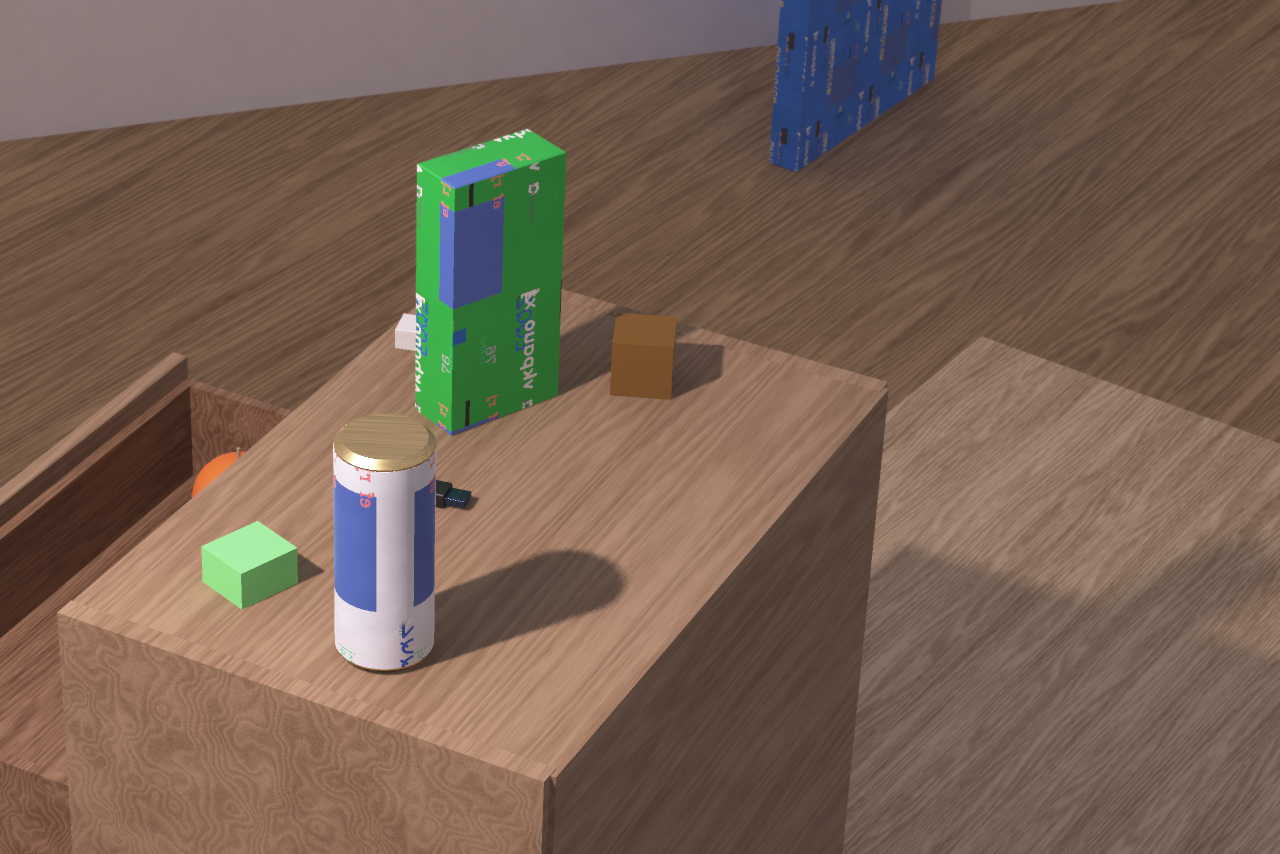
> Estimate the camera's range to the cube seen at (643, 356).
1.92 meters
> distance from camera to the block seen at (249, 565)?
1.72 meters
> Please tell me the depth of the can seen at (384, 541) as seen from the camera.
1.64 meters
